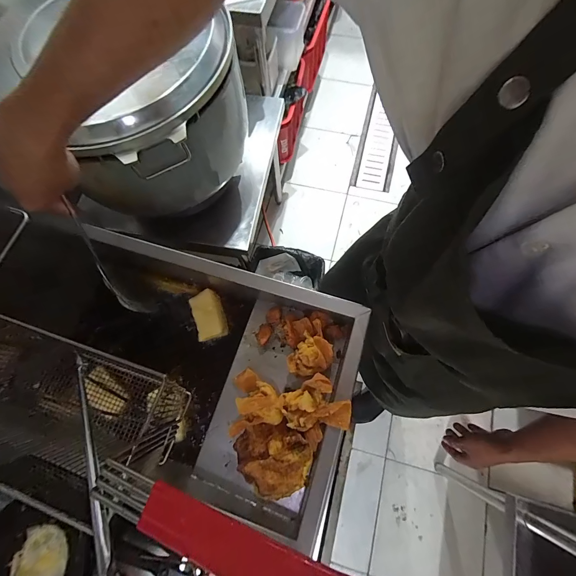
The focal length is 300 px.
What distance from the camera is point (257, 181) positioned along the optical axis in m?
1.015

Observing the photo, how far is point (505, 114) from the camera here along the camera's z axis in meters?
0.161

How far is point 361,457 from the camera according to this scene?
1295mm

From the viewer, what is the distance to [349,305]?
0.539m

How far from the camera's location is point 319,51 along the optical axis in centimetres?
162.7

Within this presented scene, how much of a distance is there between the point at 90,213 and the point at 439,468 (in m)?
1.552

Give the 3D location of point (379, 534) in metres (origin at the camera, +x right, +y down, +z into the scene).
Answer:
(0.369, 0.994, 1.215)

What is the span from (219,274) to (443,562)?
147.7 centimetres

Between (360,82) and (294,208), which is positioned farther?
(360,82)

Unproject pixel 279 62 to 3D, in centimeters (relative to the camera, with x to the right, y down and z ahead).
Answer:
(-3.6, -93.0, 124.0)

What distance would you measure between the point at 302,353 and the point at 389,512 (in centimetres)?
112.9

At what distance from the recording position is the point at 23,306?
582 millimetres

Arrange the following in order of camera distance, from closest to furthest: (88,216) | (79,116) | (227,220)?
(79,116)
(88,216)
(227,220)

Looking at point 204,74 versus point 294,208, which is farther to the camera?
point 294,208

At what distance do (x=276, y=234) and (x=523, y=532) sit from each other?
1.419 meters

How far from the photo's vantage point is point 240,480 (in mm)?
531

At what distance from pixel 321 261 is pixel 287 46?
893 millimetres

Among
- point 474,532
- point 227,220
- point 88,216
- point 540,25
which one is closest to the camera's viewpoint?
point 540,25

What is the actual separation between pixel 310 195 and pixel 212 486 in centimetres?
150.5

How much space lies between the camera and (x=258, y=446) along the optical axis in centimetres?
53.2

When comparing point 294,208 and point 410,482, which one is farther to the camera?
point 294,208

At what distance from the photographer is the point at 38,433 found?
540mm

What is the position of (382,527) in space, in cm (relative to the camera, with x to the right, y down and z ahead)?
(38.2, 97.4, 122.2)
